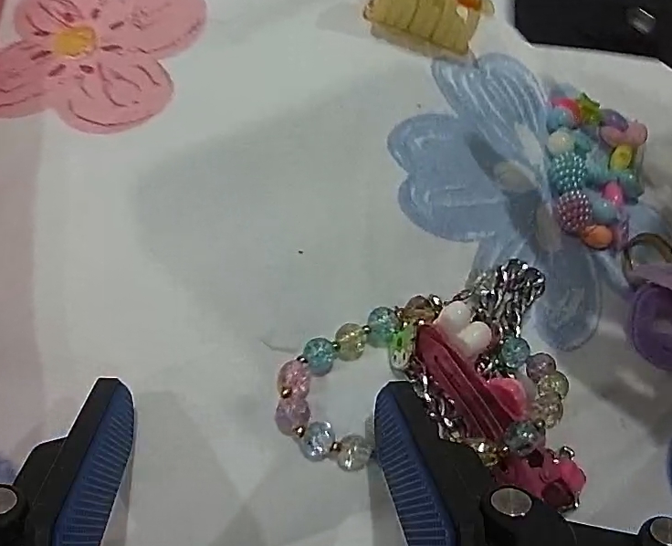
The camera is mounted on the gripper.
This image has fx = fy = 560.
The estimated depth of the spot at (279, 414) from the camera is 13.2 cm.
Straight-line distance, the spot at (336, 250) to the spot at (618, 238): 10.0 cm.
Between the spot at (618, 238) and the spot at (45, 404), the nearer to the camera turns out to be the spot at (45, 404).
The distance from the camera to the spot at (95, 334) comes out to 13.0 cm.
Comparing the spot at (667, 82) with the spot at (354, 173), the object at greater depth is the spot at (667, 82).
